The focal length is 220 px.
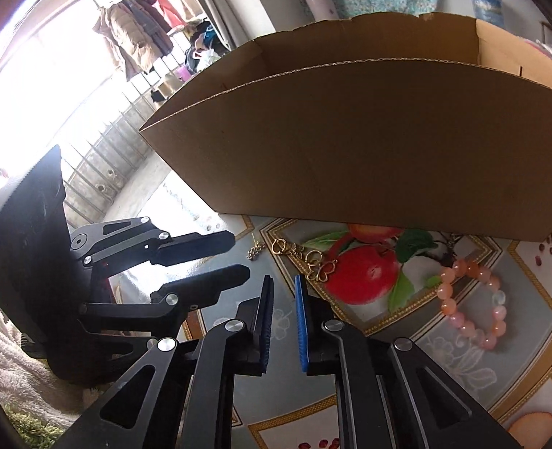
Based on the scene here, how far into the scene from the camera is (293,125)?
0.095 meters

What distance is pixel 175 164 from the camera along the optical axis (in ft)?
0.535

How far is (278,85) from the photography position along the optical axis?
0.077 metres

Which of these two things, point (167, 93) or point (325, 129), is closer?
point (325, 129)

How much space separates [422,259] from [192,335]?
18.2 centimetres

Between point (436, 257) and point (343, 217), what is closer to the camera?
point (436, 257)

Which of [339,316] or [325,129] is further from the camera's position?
[339,316]

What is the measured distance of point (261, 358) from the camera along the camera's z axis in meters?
0.068

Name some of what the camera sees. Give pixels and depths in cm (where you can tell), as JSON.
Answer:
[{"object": "open cardboard box", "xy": [353, 135], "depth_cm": 8.8}, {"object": "small silver charm", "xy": [255, 252], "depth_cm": 17.9}, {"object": "pink bead bracelet", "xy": [473, 302]}]

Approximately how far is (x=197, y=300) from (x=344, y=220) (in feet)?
0.365

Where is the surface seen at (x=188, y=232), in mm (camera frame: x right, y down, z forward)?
(-97, 8, 234)

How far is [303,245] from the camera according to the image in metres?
0.165

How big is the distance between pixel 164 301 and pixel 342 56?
307 millimetres

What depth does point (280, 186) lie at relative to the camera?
0.476 feet

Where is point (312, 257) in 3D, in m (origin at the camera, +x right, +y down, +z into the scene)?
(0.026, 0.024, 0.157)

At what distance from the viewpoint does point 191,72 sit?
1.269 m

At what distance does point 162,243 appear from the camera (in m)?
0.140

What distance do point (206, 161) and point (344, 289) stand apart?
12.5cm
